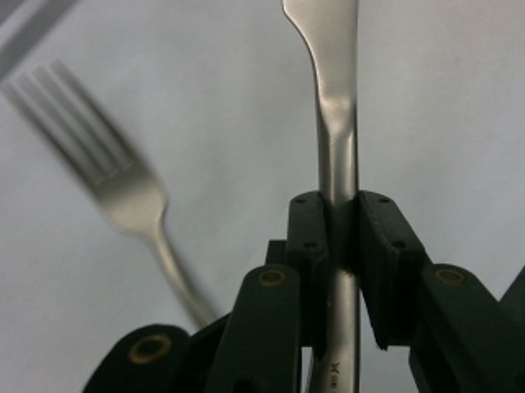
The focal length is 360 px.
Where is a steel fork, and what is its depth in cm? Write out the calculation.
Pixel: (50, 99)
Edge pixels: (102, 209), (149, 171)
Size in the image = √((149 - 102)² + (209 - 171)²) = 60 px
Physical size ≈ 2.3 cm
Distance from the camera = focal length · physical size / size in the image = 360 · 2.3 / 60 = 13.8 cm
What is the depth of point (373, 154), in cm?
15.5
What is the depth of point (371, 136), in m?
0.155
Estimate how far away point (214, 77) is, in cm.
14.3
